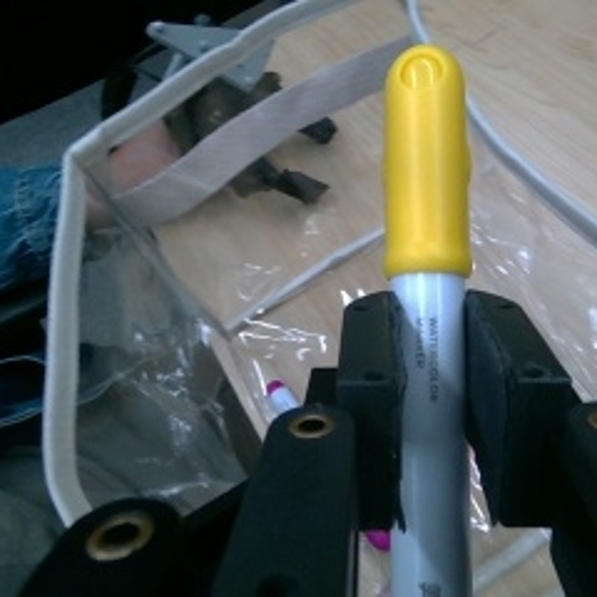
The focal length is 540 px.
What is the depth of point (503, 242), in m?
0.41
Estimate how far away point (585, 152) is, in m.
0.44
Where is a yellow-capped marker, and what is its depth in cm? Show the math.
Position in the image: (426, 160)
Opposite edges: (384, 161), (471, 161)
Size in pixels = 471 - 384 = 87 px
True size ≈ 2.0 cm
Distance from the camera = focal length · true size / size in pixels = 540 · 2.0 / 87 = 12.4 cm
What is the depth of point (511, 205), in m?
0.43
